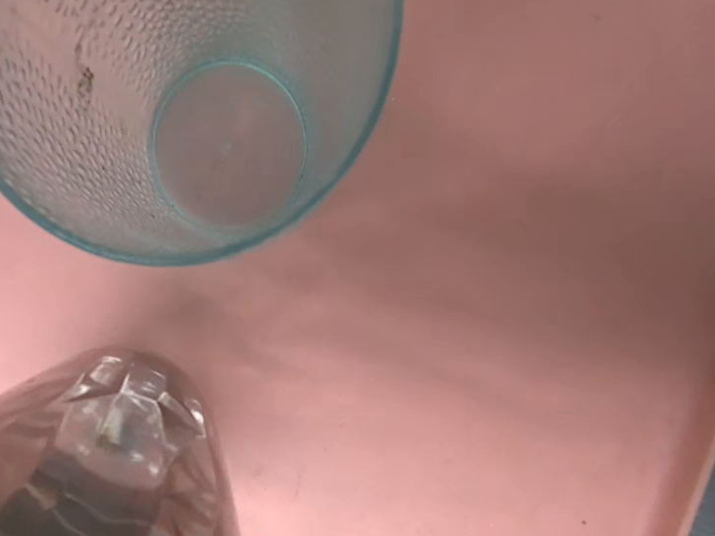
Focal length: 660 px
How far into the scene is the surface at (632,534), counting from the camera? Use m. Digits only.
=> 0.234
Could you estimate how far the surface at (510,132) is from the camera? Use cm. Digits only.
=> 23.3
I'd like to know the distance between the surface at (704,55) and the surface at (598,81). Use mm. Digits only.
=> 34
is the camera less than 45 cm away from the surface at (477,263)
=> Yes
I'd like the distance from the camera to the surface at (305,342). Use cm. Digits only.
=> 22.5
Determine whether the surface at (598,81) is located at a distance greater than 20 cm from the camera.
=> Yes
